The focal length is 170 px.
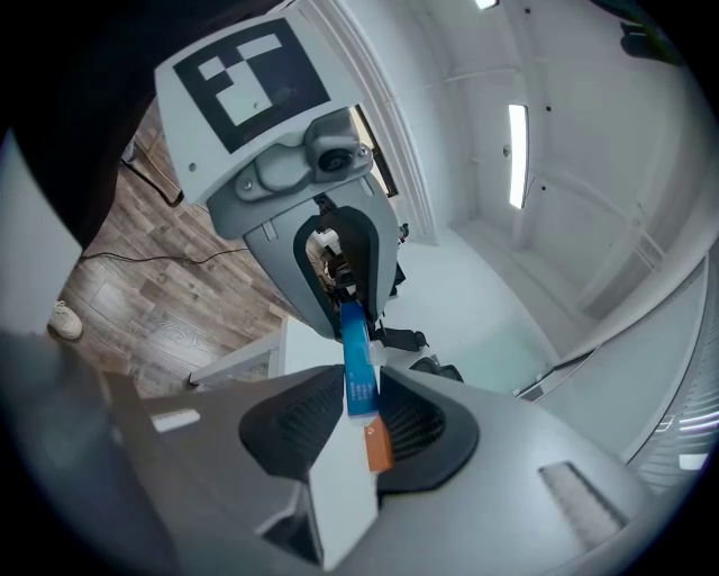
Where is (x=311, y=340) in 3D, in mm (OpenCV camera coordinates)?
(-134, 160, 458)

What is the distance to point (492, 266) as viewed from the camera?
7.890 ft

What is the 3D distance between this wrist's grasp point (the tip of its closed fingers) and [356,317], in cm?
3.6

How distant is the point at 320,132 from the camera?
0.240 feet

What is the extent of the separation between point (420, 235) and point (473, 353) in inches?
102.38

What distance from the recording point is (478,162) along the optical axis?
2283 millimetres

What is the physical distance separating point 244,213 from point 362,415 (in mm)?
142

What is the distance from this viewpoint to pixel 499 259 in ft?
7.87

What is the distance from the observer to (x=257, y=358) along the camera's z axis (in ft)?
1.36

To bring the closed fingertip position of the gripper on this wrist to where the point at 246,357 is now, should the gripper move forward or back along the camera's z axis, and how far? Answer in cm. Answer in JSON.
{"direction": "forward", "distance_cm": 31.7}

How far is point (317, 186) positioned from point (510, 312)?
282.6 cm

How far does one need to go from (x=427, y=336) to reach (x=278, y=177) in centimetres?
263.1

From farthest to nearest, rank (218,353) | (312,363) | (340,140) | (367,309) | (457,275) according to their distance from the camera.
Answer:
(457,275)
(218,353)
(312,363)
(367,309)
(340,140)

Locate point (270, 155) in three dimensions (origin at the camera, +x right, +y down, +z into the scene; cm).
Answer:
(-5.2, -7.5, 7.9)

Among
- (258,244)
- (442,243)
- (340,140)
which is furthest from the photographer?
(442,243)

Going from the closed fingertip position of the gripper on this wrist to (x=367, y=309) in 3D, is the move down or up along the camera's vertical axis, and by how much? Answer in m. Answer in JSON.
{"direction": "up", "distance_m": 0.032}

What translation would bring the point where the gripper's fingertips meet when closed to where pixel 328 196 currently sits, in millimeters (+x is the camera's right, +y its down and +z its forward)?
(-14, -112, 0)

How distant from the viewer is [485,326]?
1981 mm

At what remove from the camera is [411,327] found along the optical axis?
255.3 centimetres

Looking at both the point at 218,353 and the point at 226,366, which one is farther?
the point at 218,353

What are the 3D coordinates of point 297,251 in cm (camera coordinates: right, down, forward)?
(-4.2, -2.2, 11.1)

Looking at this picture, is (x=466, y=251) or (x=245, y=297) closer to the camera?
(x=245, y=297)

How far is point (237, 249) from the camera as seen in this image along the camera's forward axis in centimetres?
130.1

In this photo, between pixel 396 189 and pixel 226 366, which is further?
pixel 396 189

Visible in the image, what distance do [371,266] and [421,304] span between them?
2.79 meters

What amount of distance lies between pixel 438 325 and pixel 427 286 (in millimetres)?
757

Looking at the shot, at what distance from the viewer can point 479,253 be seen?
2663mm
